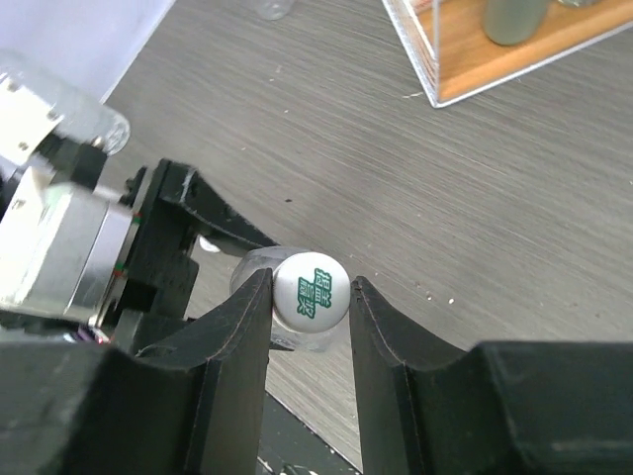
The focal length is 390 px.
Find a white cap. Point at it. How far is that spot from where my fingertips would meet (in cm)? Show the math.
Where the fingertips would meet: at (310, 283), depth ≈ 14.9 cm
White cap: at (311, 287), depth ≈ 13.8 cm
Forward = object depth - fingertip depth = 13.8 - 14.9 = -1.1 cm
Right of the fingertips ≈ 0.0 cm
Down from the fingertips ≈ 0.0 cm
Total distance = √(forward² + right² + down²) = √((-1.1)² + 0.0² + 0.0²) = 1.1 cm
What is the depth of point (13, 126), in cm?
12.2
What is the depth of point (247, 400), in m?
0.098
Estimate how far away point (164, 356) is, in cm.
7.2
